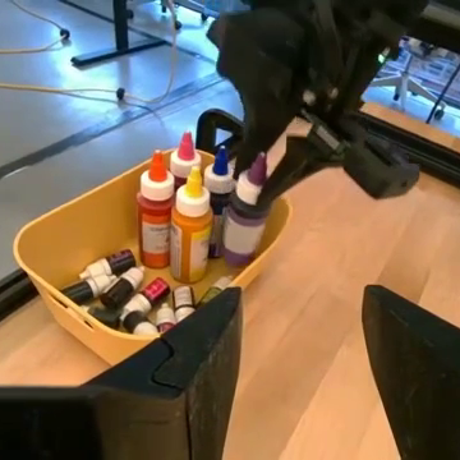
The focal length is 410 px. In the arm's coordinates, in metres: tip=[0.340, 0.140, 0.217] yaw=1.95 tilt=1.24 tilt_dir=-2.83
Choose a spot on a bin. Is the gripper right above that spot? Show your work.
Bin: at (72, 272)
Going straight down, the gripper lands: below the picture
Gap right in the picture ≈ -0.147 m
Gap up in the picture ≈ 0.186 m
Picture right, in the arm's axes = (cos(yaw), sin(yaw)) = (cos(1.95), sin(1.95)) = (-0.370, 0.929)
Picture up, in the arm's axes = (-sin(yaw), cos(yaw)) = (-0.929, -0.370)
Move = gap right × picture right + gap up × picture up = -0.147 × (-0.370, 0.929) + 0.186 × (-0.929, -0.370) = (-0.118, -0.205) m
Target = tip + move = (0.340, 0.140) + (-0.118, -0.205) = (0.222, -0.065) m
Length of the move = √((-0.118)² + (-0.205)²) = 0.237 m
Lined up (within 0.02 m)? 0.237 ≥ 0.02, so no
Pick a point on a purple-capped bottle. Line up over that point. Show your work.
Purple-capped bottle: at (243, 211)
Going straight down, the gripper lands: below the picture
Gap right in the picture ≈ -0.009 m
Gap up in the picture ≈ 0.202 m
Picture right, in the arm's axes = (cos(yaw), sin(yaw)) = (cos(1.95), sin(1.95)) = (-0.370, 0.929)
Picture up, in the arm's axes = (-sin(yaw), cos(yaw)) = (-0.929, -0.370)
Move = gap right × picture right + gap up × picture up = -0.009 × (-0.370, 0.929) + 0.202 × (-0.929, -0.370) = (-0.184, -0.083) m
Target = tip + move = (0.340, 0.140) + (-0.184, -0.083) = (0.156, 0.057) m
Length of the move = √((-0.184)² + (-0.083)²) = 0.202 m
Lined up to begin with (within 0.02 m)? 0.202 ≥ 0.02, so no
